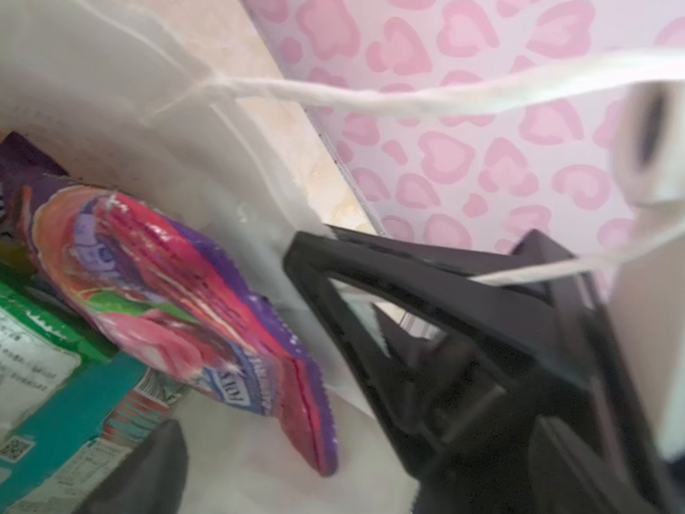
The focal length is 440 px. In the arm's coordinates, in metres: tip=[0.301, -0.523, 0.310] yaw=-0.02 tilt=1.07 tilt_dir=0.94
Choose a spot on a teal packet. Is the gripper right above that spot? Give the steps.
Teal packet: at (114, 406)
Going straight down, the gripper lands at: (81, 400)
Gap right in the picture ≈ 0.016 m
Gap up in the picture ≈ -0.004 m
Picture right, in the arm's axes = (cos(yaw), sin(yaw)) = (cos(-0.02), sin(-0.02)) = (1.000, -0.020)
Picture up, in the arm's axes = (-sin(yaw), cos(yaw)) = (0.020, 1.000)
Move = gap right × picture right + gap up × picture up = 0.016 × (1.000, -0.020) + (-0.004) × (0.020, 1.000) = (0.016, -0.004) m
New position = tip + move = (0.301, -0.523) + (0.016, -0.004) = (0.317, -0.527) m
Distance to move = √(0.016² + (-0.004)²) = 0.016 m
Lined up (within 0.02 m)? 0.016 < 0.02, so yes
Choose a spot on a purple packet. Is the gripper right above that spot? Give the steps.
Purple packet: at (182, 291)
Going straight down, the gripper lands at: (81, 400)
Gap right in the picture ≈ -0.014 m, after correcting for the viewing angle (in raw pixels, the point is right of the landing spot)
Gap up in the picture ≈ 0.036 m
Picture right, in the arm's axes = (cos(yaw), sin(yaw)) = (cos(-0.02), sin(-0.02)) = (1.000, -0.020)
Picture up, in the arm's axes = (-sin(yaw), cos(yaw)) = (0.020, 1.000)
Move = gap right × picture right + gap up × picture up = -0.014 × (1.000, -0.020) + 0.036 × (0.020, 1.000) = (-0.013, 0.036) m
New position = tip + move = (0.301, -0.523) + (-0.013, 0.036) = (0.288, -0.487) m
Distance to move = √((-0.013)² + 0.036²) = 0.038 m
Lined up (within 0.02 m)? 0.038 ≥ 0.02, so no
